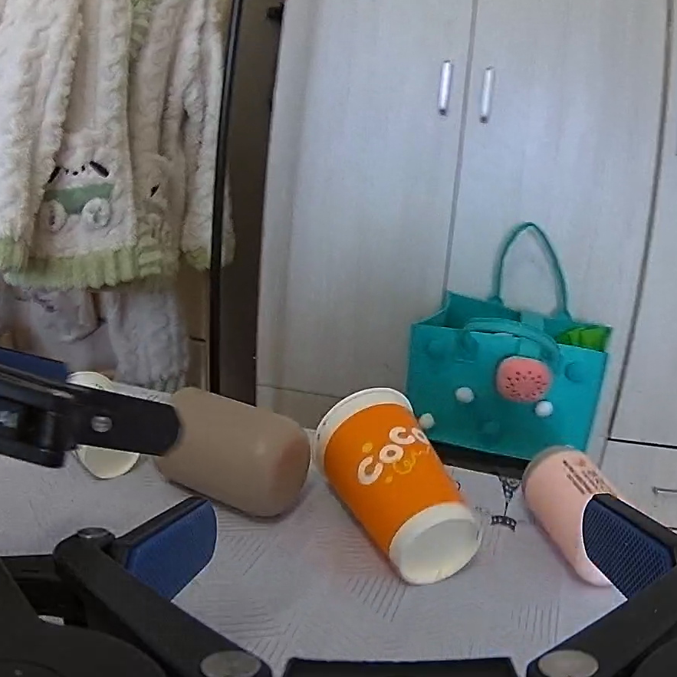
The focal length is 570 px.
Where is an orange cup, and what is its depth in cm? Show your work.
Pixel: (383, 468)
Edge pixels: (352, 513), (441, 462)
Apparent span = √((441 - 352)² + (513 - 462)²) = 103 px
Real span ≈ 7.1 cm
Distance from the camera = focal length × real span / apparent span = 570 × 7.1 / 103 = 39.3 cm
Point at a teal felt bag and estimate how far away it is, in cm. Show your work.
Pixel: (503, 382)
Edge pixels: (424, 319), (606, 358)
Apparent span = √((606 - 424)² + (358 - 319)²) = 186 px
Real span ≈ 27.9 cm
Distance from the camera = focal length × real span / apparent span = 570 × 27.9 / 186 = 85.5 cm
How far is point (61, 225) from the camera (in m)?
0.72
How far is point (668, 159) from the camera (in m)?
0.87
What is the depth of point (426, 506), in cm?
34.4
